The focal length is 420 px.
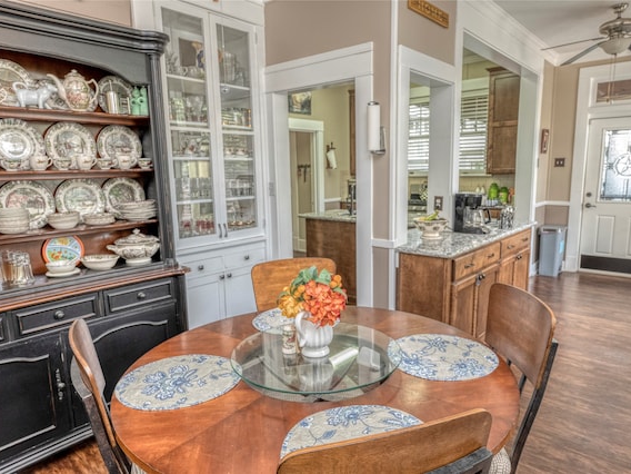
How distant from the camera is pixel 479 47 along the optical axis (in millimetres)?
3769

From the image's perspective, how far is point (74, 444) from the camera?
2.19 metres

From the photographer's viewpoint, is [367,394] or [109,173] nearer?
[367,394]

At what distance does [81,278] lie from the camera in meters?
2.19

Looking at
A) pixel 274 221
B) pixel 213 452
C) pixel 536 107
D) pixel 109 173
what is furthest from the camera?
pixel 536 107

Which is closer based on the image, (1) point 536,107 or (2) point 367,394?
(2) point 367,394

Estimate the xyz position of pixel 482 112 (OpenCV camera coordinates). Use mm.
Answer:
(2302, -1705, 5682)

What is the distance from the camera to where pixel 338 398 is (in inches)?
48.8

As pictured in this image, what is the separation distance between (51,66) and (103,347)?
62.3 inches

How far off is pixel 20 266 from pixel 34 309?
29 centimetres

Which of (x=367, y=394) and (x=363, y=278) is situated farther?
(x=363, y=278)

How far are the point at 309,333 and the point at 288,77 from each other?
2457 mm

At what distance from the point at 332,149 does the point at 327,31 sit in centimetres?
368

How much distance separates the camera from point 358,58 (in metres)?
2.87

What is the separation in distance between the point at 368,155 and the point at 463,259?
0.97m

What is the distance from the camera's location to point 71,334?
50.4 inches

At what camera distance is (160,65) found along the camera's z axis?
2.60m

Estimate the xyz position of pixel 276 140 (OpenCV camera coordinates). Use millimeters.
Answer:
(-330, -805, 3488)

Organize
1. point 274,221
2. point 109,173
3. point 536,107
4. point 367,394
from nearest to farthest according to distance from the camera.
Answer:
point 367,394
point 109,173
point 274,221
point 536,107

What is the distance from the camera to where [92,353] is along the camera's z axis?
1390mm

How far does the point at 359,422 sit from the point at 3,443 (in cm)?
182

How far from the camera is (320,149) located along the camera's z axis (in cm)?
655

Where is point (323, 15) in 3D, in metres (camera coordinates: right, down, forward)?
(0.06, -1.62, 3.04)
